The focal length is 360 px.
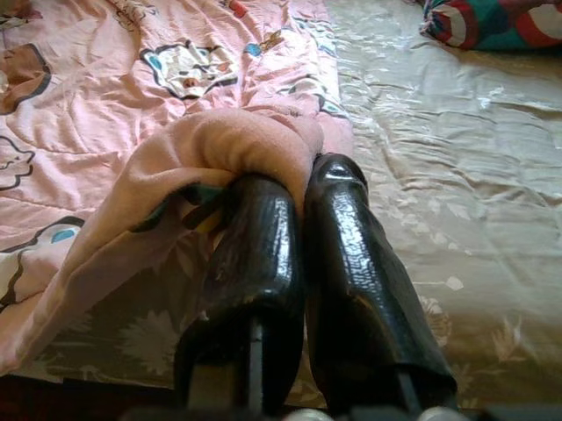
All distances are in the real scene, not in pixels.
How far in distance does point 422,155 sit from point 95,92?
23.08 inches

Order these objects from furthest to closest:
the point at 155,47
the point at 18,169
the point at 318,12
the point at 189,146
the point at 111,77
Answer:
the point at 318,12
the point at 155,47
the point at 111,77
the point at 18,169
the point at 189,146

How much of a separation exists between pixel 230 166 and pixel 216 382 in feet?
0.152

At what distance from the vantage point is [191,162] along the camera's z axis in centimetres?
9.1

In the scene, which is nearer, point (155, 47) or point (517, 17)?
point (155, 47)

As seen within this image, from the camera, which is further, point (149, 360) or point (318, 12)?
point (318, 12)

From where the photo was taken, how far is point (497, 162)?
2.279ft

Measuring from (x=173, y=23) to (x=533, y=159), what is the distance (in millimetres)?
831

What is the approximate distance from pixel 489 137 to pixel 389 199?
357mm

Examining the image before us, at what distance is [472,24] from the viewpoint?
3.112 ft

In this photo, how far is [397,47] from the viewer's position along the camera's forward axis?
0.969m

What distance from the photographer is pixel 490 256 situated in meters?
0.524

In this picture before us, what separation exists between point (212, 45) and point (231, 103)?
0.252 metres

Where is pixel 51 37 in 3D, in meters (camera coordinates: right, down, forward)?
(-0.423, -0.314, 0.657)

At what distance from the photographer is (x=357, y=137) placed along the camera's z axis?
673 mm

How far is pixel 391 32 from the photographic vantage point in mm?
1033

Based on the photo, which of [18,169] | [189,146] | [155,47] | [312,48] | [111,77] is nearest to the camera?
[189,146]

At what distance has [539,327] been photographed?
47.0 cm

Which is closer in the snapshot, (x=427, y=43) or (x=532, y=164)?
(x=532, y=164)

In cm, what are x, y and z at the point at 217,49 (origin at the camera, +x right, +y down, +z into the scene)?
(-13.0, -33.2, 74.9)

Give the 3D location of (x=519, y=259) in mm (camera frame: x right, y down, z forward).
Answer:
(365, 81, 530)

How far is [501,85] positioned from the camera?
910 mm

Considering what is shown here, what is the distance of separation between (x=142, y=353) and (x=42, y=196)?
9.31 inches
